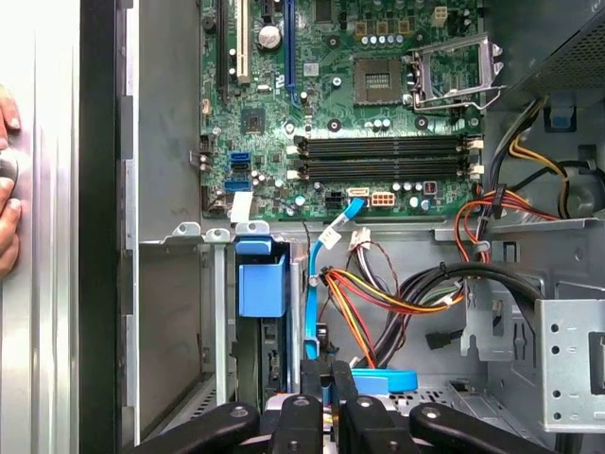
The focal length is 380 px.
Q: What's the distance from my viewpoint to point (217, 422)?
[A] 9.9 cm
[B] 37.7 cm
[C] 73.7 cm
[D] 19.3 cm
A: A
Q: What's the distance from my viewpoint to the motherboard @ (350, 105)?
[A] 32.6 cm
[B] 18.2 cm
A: A
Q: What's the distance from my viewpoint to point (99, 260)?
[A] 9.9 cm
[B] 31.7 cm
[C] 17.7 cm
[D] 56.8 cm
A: C
